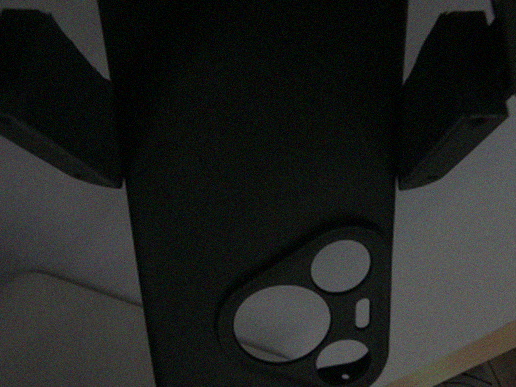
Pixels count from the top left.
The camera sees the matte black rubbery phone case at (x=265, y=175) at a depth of 8.6 cm.
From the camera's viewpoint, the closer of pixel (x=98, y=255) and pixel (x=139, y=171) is pixel (x=139, y=171).
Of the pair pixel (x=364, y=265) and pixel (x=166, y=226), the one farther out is pixel (x=364, y=265).
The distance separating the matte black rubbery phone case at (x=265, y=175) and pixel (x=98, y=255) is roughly 23.5 cm.
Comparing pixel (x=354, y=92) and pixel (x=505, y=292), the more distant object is pixel (x=505, y=292).
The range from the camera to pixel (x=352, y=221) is 8.6 cm.
